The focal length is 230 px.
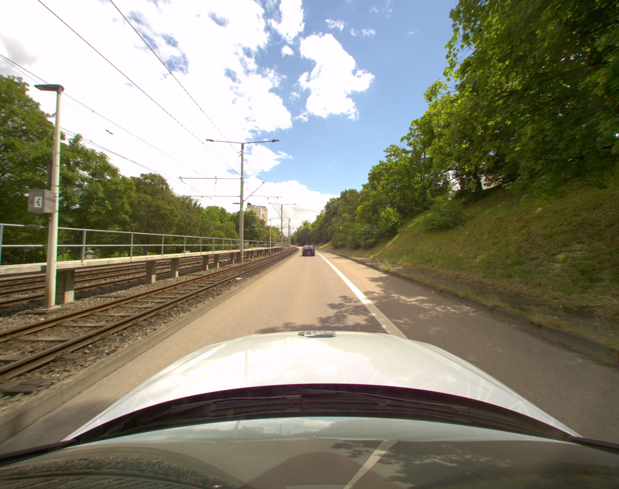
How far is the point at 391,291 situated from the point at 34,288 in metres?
11.9

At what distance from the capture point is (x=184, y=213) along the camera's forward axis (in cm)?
3126

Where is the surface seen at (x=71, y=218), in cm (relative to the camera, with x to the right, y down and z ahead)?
(-1759, -173, 1677)

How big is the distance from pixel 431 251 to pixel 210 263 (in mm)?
15493

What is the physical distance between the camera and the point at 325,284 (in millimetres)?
8877

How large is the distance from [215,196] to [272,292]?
632 inches

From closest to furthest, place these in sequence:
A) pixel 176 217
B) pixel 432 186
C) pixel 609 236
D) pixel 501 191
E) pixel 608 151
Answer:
pixel 608 151, pixel 609 236, pixel 501 191, pixel 432 186, pixel 176 217

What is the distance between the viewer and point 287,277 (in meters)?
11.0

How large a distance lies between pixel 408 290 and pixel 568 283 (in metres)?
3.61

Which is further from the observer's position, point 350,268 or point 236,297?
point 350,268

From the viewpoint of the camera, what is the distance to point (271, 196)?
20.9 meters

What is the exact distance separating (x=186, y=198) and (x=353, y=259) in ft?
83.3

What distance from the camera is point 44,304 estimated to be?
20.3 feet

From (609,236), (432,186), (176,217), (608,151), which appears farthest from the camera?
(176,217)

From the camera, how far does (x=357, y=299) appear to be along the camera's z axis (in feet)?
20.9

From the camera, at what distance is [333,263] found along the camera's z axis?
18382mm

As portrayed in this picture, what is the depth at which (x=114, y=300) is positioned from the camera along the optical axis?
6.11m

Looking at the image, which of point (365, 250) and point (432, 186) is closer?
point (432, 186)

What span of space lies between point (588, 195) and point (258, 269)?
15.6m

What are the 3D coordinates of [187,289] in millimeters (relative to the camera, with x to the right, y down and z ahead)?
(-4590, 1668, 8438)

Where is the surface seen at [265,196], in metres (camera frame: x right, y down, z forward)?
(-4.33, -4.13, 20.76)

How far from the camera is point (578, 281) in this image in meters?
5.31

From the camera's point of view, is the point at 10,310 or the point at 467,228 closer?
the point at 10,310
